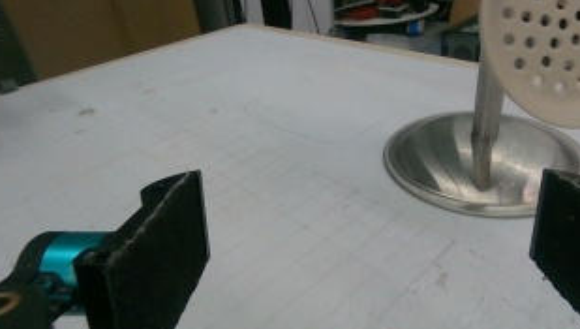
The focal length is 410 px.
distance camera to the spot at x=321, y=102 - 41.8 cm
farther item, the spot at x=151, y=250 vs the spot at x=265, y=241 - The spot at x=265, y=241
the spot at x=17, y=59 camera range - 226.8 cm
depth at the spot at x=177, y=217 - 8.6 cm
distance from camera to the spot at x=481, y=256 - 20.8 cm
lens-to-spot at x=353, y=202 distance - 26.6 cm
